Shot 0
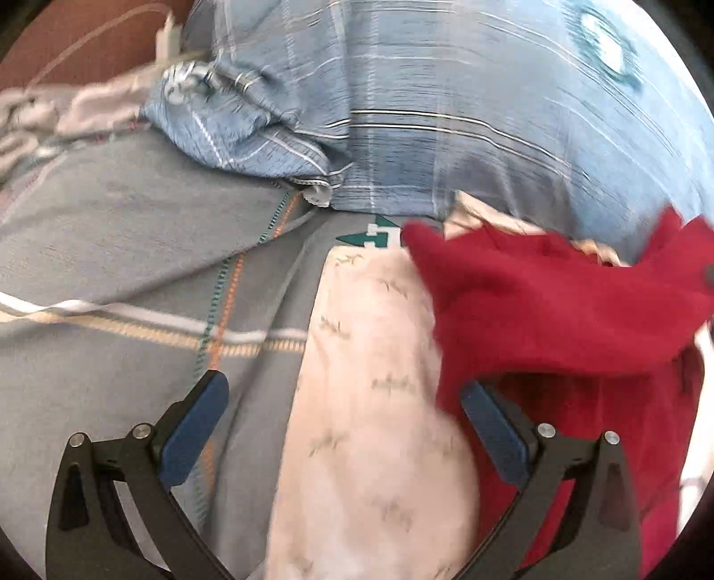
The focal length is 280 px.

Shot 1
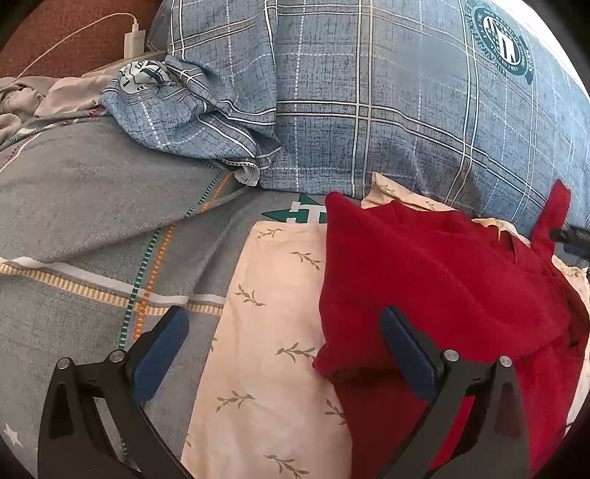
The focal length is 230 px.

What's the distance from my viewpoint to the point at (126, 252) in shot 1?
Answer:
Somewhere near 0.126 m.
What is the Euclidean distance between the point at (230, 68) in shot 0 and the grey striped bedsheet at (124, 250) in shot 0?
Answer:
Somewhere around 0.207 m.
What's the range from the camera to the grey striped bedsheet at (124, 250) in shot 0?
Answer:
Close to 0.114 m.
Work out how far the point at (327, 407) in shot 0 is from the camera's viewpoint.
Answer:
Its depth is about 0.147 m.
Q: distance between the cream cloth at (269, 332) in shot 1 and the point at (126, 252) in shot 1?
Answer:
Roughly 0.111 m in a straight line.
